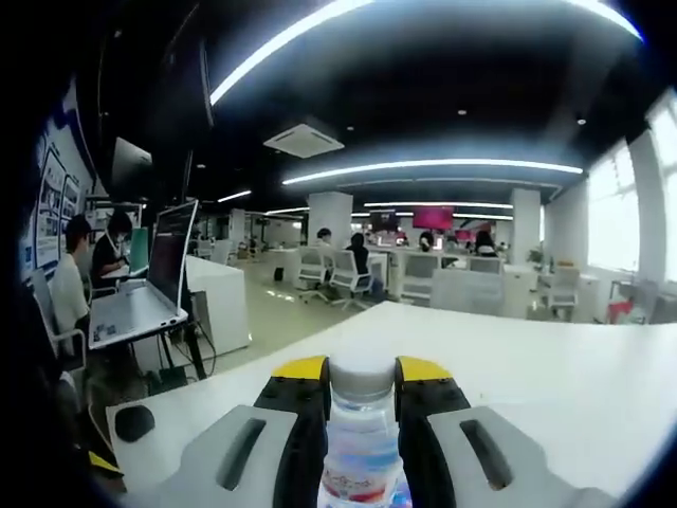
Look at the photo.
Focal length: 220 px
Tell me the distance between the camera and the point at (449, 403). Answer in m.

approx. 0.06 metres

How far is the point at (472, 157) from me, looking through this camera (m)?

approx. 3.45 metres

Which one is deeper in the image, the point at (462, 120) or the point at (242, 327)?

the point at (462, 120)

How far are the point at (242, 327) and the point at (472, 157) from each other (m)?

approx. 4.32 metres

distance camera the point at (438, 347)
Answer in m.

approx. 0.61 metres

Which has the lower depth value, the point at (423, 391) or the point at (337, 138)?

the point at (423, 391)

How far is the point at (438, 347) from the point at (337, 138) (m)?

approx. 3.46 metres

